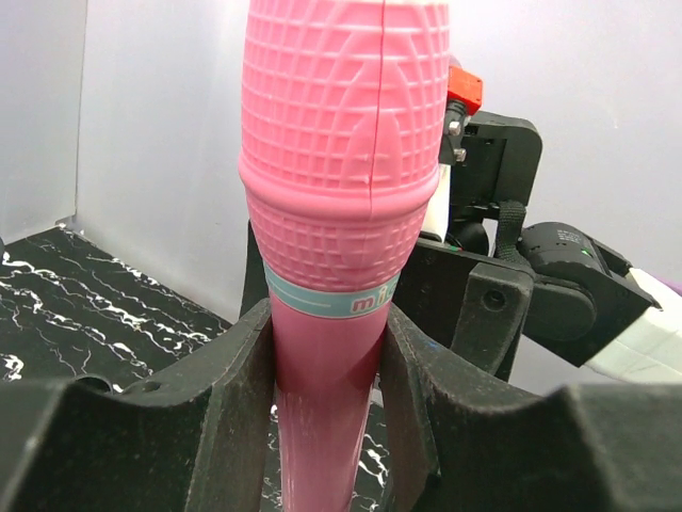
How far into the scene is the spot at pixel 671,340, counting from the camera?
9.1 inches
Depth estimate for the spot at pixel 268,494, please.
19.9 inches
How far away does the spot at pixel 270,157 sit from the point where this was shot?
3.2 inches
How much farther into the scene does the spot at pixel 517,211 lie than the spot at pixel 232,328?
4.7 inches
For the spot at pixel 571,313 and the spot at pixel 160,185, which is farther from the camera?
the spot at pixel 160,185
